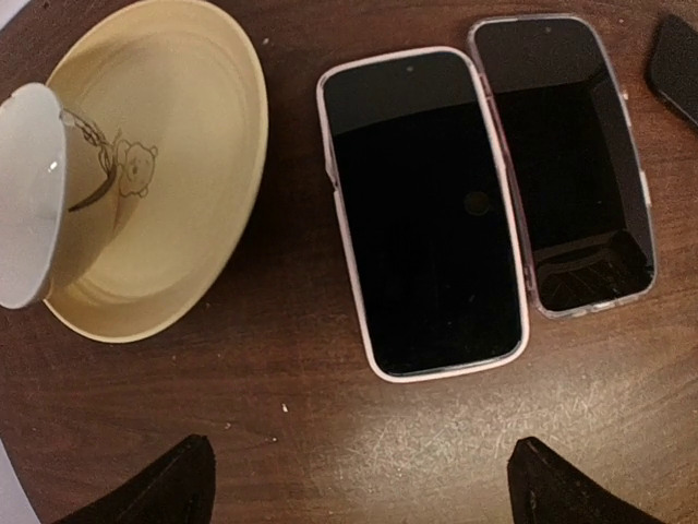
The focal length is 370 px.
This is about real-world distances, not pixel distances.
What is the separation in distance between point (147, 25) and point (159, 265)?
0.146 meters

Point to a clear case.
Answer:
[568,164]

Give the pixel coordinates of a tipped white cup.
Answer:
(33,197)

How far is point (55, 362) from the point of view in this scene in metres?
0.208

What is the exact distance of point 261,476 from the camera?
188mm

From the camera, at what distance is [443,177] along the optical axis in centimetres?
15.3

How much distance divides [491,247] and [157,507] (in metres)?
0.151

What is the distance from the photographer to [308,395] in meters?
0.180

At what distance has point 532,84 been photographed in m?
0.146

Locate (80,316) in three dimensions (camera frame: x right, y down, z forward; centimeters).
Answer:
(-16.2, 2.5, 17.1)

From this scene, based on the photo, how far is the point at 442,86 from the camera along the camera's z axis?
0.150 metres

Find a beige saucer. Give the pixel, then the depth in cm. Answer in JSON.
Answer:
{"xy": [164, 164], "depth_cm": 17.8}

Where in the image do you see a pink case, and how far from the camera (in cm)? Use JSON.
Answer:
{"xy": [425, 214], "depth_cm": 15.6}

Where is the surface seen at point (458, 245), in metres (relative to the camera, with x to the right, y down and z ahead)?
(0.043, -0.012, 0.155)

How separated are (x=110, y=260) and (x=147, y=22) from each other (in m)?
0.146

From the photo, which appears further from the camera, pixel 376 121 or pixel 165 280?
pixel 165 280

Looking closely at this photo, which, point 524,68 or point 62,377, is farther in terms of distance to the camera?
point 62,377

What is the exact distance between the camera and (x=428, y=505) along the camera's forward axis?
0.176 meters

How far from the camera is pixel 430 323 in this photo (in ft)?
0.521

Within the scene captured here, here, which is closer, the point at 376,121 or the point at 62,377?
the point at 376,121

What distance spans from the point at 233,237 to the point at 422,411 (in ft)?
0.398
